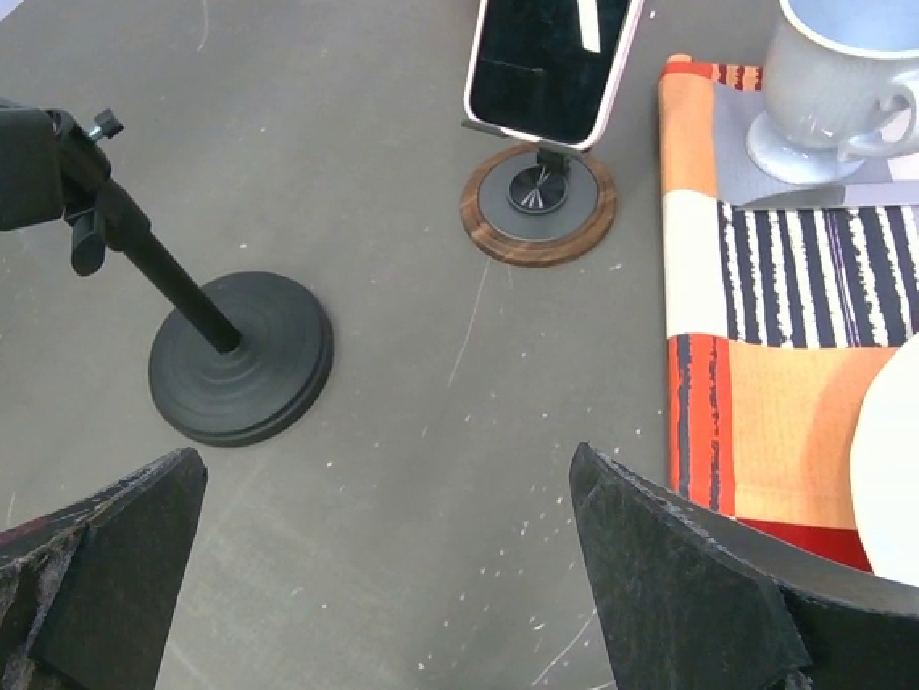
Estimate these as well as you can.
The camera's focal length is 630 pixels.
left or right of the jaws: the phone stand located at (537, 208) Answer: right
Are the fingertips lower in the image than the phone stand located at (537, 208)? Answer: yes
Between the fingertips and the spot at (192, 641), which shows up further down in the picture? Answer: the spot at (192, 641)
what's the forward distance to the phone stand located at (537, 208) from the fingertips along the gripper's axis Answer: 23.8 centimetres
